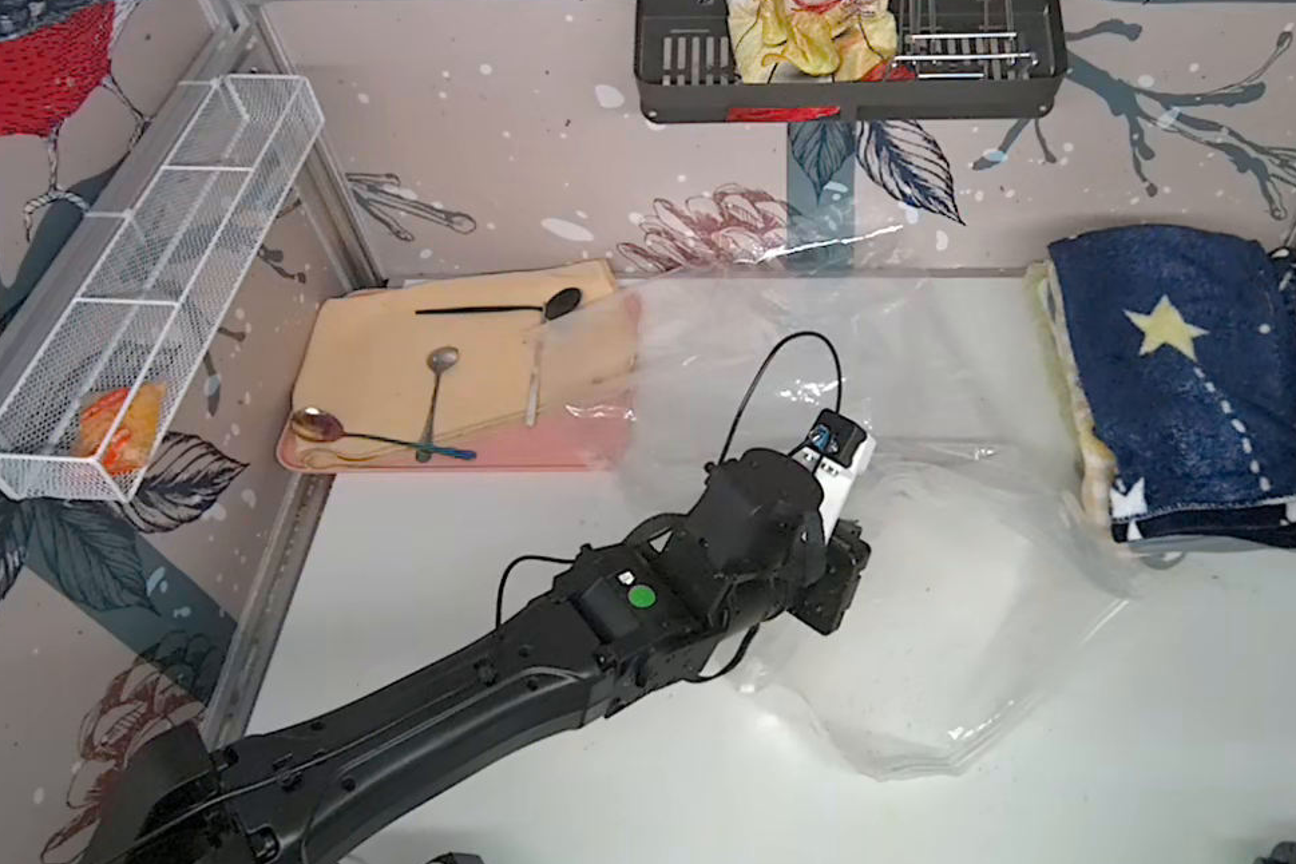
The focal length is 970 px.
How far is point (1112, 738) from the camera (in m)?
0.849
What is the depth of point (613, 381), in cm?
111.9
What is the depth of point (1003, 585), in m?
0.961
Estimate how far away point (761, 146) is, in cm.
116.4
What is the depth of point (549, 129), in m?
1.135
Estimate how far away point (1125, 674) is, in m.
0.902
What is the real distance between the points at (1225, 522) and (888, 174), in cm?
55.9
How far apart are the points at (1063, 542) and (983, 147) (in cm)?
48.9
